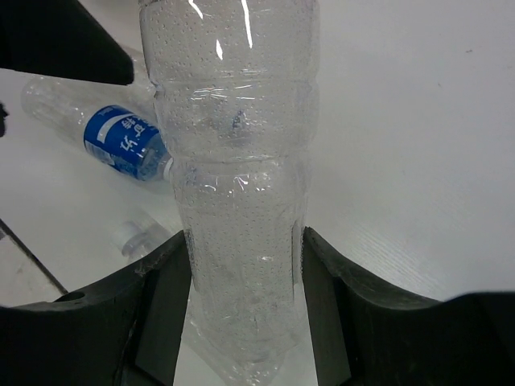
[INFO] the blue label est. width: 8 cm.
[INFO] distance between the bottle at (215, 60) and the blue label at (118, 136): 23 cm.
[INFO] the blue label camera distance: 32 cm.
